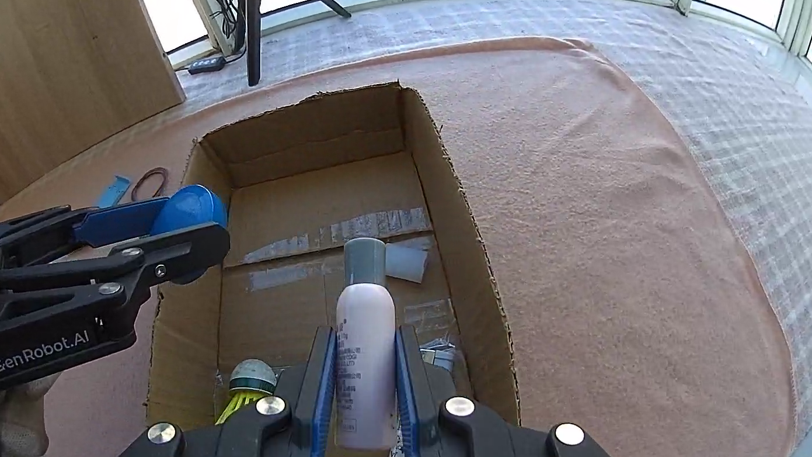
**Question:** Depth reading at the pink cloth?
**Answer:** 22.6cm

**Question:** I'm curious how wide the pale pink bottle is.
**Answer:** 1.9cm

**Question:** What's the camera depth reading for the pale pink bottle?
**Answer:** 11.4cm

